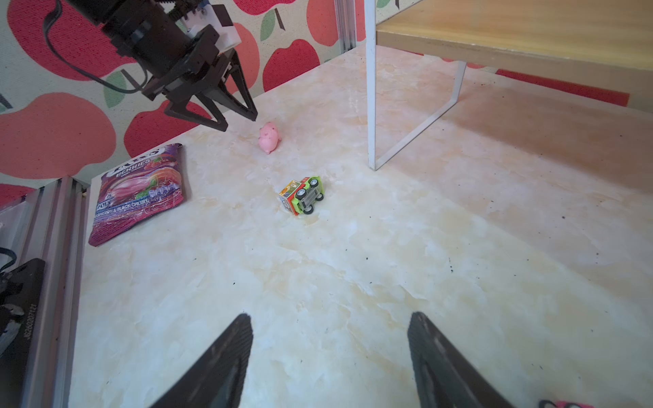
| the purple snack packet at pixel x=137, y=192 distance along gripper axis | 24 cm |
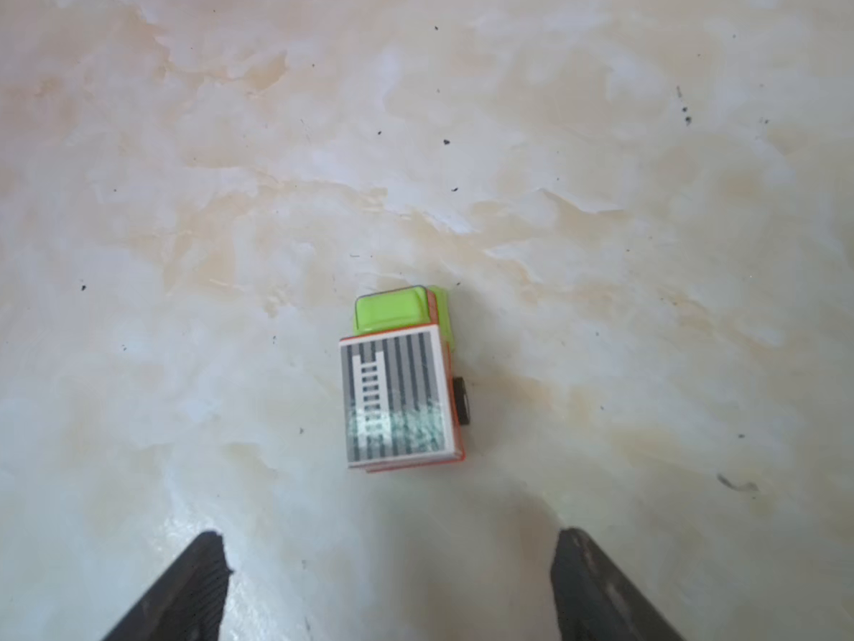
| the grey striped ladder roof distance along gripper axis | 3 cm |
